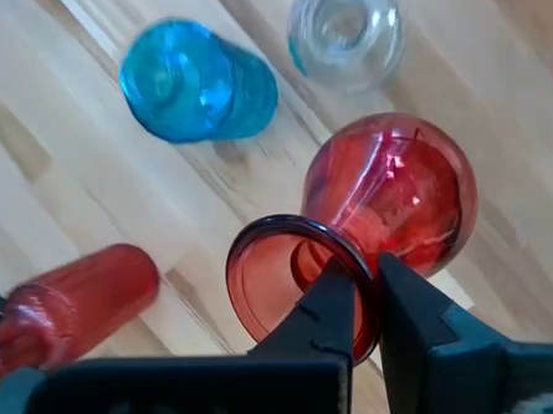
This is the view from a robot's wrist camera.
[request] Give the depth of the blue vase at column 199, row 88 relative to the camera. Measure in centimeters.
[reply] 19.9cm.
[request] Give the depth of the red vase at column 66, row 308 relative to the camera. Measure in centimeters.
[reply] 24.0cm.
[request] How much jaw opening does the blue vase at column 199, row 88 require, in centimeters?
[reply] 6.0cm.
